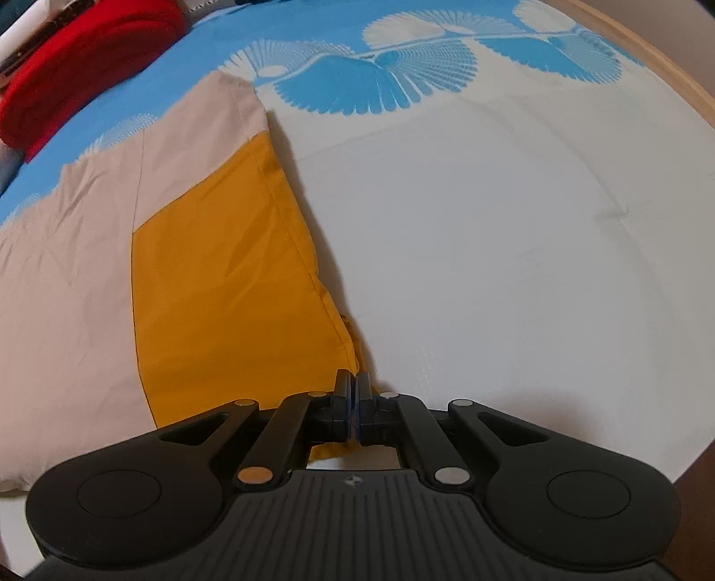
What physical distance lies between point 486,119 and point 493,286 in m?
0.182

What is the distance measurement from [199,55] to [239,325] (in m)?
0.636

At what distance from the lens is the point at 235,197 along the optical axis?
0.217 m

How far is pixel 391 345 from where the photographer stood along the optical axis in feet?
0.657

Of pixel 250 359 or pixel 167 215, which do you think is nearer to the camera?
pixel 250 359

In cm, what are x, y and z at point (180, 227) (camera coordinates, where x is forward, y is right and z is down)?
(21.8, -12.8, -5.5)

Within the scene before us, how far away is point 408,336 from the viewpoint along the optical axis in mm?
201

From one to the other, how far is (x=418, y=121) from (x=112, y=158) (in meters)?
0.313

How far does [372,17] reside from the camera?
16.79 inches

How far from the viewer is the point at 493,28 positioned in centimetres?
37.1

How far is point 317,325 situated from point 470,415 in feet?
0.315

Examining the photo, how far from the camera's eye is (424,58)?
335mm

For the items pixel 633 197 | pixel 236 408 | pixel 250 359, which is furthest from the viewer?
pixel 633 197

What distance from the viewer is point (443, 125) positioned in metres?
0.274

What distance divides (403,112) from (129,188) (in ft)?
0.883

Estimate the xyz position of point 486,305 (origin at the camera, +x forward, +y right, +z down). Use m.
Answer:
(0.201, 0.082, 0.002)

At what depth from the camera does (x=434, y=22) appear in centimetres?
39.6

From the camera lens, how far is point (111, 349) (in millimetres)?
211

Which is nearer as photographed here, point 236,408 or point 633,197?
point 236,408

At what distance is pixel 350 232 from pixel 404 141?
107 millimetres

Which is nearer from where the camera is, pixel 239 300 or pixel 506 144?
pixel 239 300

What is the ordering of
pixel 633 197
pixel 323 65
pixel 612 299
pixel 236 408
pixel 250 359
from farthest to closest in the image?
pixel 323 65 → pixel 633 197 → pixel 612 299 → pixel 250 359 → pixel 236 408

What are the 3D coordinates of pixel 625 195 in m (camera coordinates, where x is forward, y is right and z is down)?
(0.218, 0.242, -0.096)
